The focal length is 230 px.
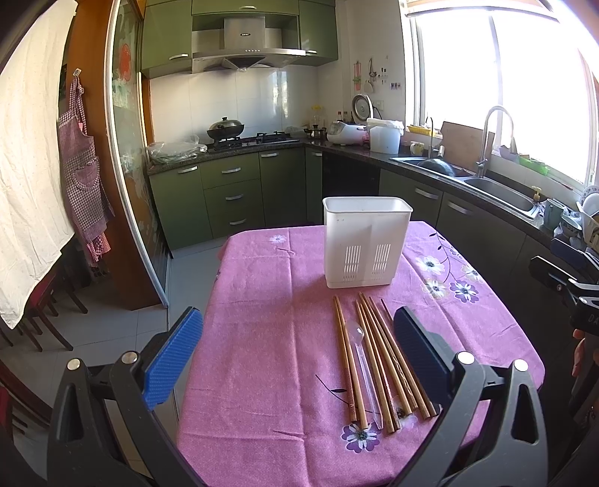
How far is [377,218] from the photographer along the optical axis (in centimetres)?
33.7

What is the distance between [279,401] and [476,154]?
145.7 centimetres

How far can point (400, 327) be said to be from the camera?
0.334 feet

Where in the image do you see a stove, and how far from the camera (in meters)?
(255, 141), 1.838 meters

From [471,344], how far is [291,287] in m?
0.347

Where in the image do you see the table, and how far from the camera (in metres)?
(262, 337), 0.331 metres

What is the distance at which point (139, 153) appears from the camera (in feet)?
4.143

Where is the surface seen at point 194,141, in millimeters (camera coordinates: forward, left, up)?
(1669, 869, 878)

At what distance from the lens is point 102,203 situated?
2.844 ft

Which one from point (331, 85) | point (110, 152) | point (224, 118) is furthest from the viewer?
point (331, 85)

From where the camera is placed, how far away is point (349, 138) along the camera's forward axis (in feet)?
4.823

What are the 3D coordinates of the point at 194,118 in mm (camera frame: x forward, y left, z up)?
(1747, 956, 1174)

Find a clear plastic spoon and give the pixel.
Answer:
(361, 360)

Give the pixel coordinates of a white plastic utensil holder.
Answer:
(365,244)

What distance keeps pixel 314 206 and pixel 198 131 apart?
1298 mm

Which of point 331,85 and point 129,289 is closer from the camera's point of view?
point 129,289

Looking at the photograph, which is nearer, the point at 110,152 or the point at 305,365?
the point at 305,365

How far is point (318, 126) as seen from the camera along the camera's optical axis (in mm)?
2045

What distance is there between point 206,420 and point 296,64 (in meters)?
2.651

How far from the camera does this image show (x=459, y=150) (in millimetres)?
1048

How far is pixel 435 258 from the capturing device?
480mm
